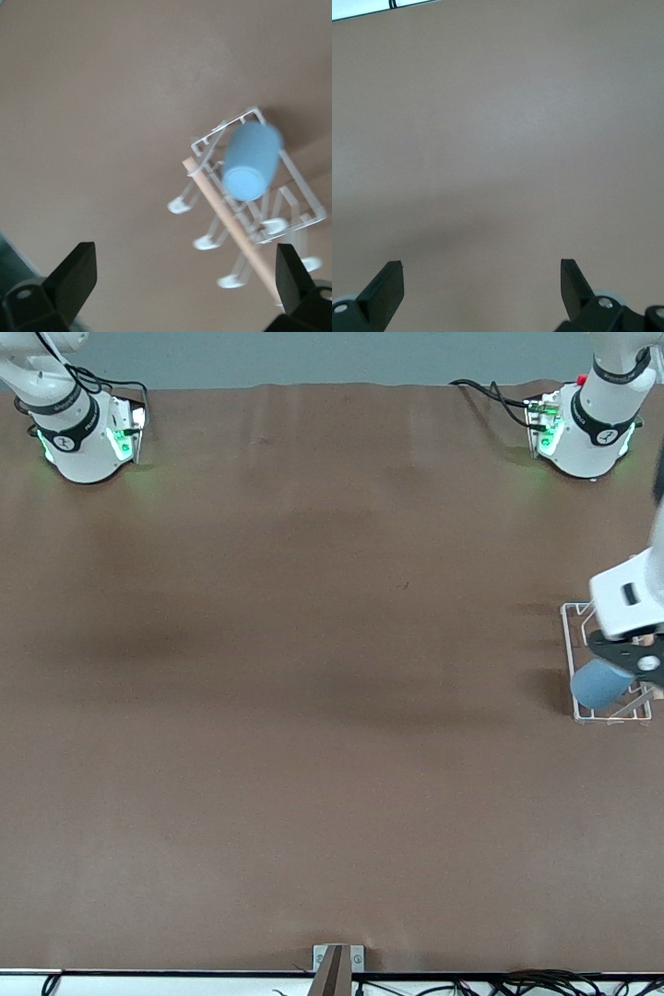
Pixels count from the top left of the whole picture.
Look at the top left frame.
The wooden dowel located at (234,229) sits 22.4cm from the gripper's fingertips.
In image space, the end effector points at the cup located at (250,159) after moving up.
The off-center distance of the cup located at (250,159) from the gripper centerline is 6.4cm right.
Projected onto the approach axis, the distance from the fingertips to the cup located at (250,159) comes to 20.6cm.
